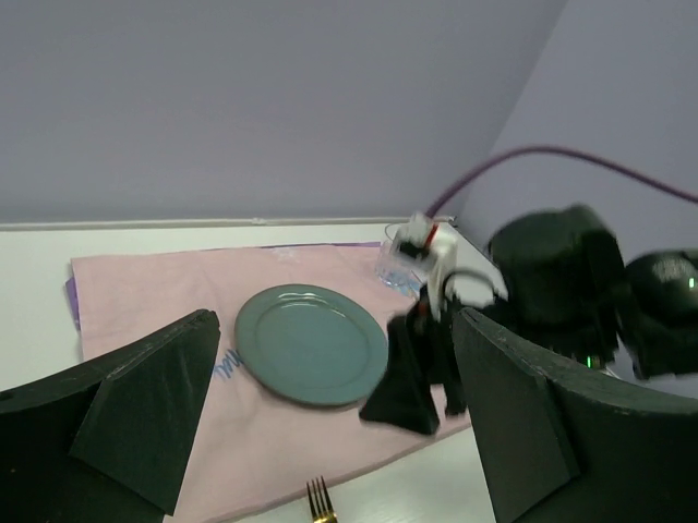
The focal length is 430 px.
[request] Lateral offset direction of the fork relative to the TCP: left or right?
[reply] Left.
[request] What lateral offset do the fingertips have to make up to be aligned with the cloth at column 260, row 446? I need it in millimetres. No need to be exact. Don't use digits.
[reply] Left ninety-five millimetres.
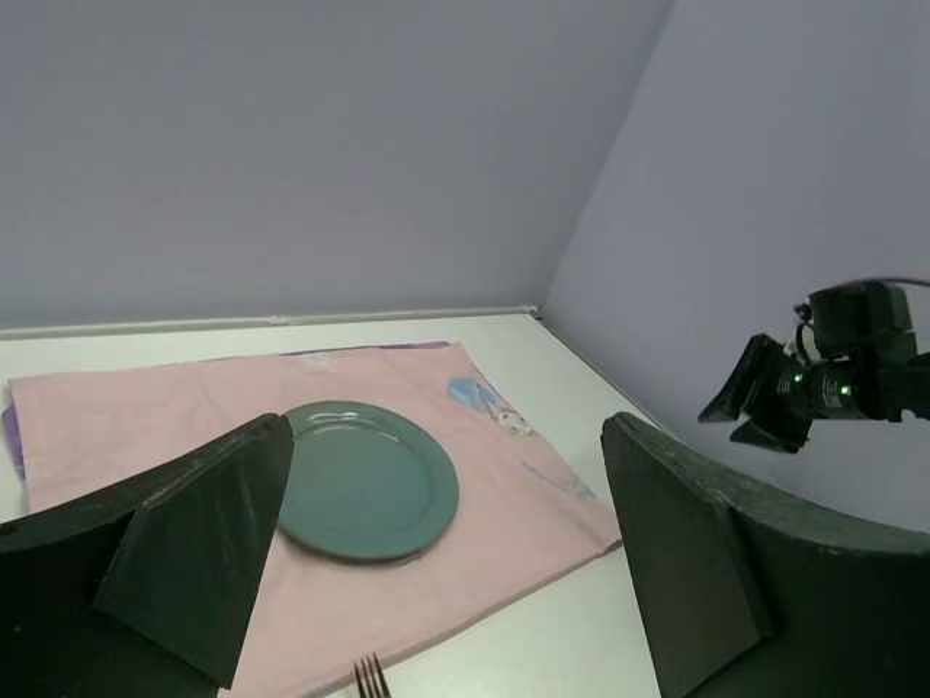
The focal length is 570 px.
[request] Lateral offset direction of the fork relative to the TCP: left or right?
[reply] Left.
